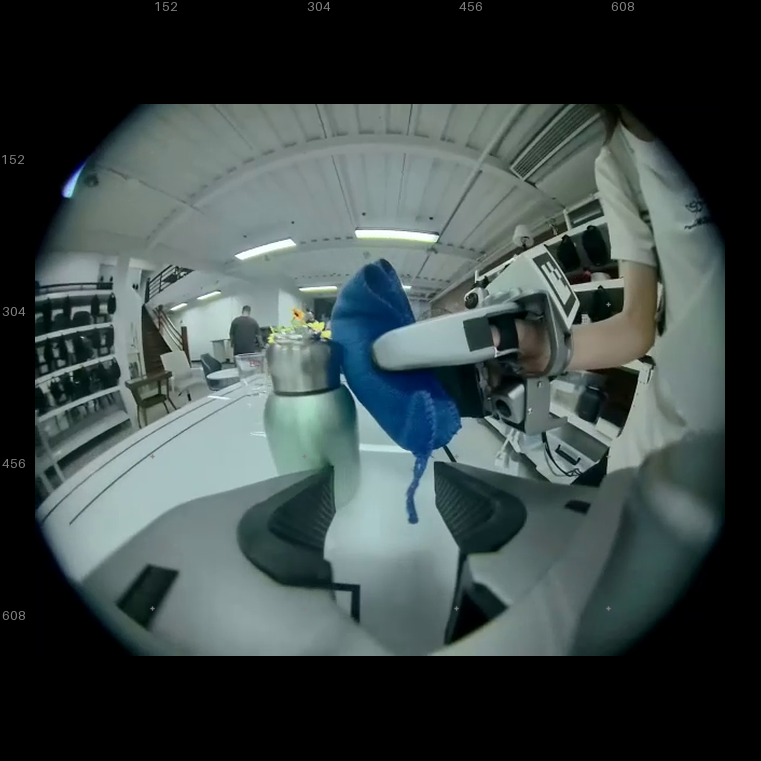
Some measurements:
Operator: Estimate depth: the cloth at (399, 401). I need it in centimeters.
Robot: Around 11.9 centimeters
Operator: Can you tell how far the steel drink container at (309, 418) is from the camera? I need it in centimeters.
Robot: Around 9.1 centimeters
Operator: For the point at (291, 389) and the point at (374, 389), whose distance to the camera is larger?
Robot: The point at (374, 389)
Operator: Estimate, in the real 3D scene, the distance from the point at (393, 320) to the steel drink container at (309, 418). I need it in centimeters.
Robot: Around 8.8 centimeters
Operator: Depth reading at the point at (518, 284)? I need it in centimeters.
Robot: Around 10.7 centimeters
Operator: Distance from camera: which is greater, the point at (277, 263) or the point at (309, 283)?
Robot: The point at (309, 283)
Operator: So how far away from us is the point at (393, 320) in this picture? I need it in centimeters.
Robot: Around 11.4 centimeters
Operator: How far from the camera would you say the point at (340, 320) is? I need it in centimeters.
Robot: Around 11.9 centimeters
